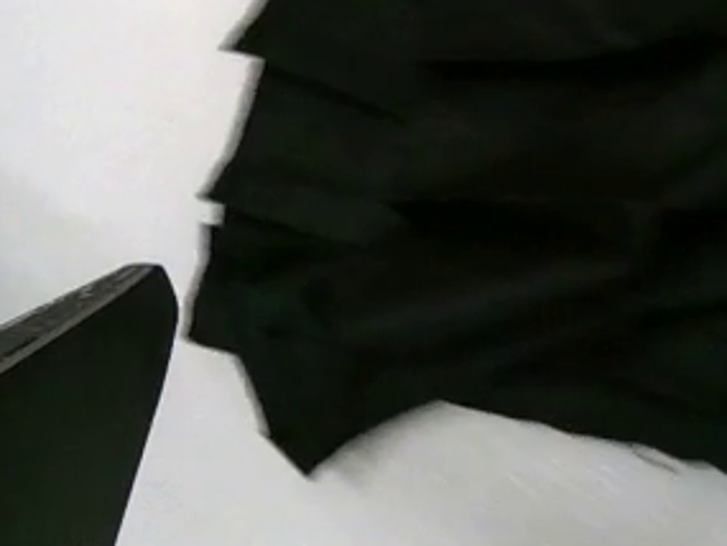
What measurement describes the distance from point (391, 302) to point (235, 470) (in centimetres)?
12.6

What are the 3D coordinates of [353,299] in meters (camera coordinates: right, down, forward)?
(-0.003, 0.011, 0.441)

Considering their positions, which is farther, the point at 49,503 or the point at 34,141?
the point at 34,141

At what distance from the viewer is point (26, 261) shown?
0.55 m

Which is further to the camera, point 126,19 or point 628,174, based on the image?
point 126,19

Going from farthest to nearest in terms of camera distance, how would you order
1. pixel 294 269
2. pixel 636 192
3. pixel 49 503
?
pixel 294 269
pixel 636 192
pixel 49 503

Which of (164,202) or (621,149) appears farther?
(164,202)

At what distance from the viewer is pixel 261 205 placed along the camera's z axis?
47.3cm

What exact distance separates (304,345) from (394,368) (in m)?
0.04

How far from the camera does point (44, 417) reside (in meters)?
0.12

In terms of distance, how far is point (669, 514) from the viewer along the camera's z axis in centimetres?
39.8

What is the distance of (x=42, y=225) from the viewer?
54.6cm

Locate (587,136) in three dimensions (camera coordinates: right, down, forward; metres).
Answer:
(0.090, -0.055, 0.390)

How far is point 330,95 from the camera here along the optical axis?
0.46 meters

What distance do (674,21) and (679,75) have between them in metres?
0.02

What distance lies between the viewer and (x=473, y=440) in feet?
1.43

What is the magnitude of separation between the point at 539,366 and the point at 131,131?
243 millimetres

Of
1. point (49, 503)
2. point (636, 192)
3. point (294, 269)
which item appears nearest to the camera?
point (49, 503)

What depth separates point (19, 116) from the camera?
552mm

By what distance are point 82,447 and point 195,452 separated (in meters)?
0.38

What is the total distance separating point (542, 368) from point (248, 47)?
20.4cm

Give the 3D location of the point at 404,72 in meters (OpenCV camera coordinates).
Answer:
(0.018, -0.088, 0.434)

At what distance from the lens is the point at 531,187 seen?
1.317 feet
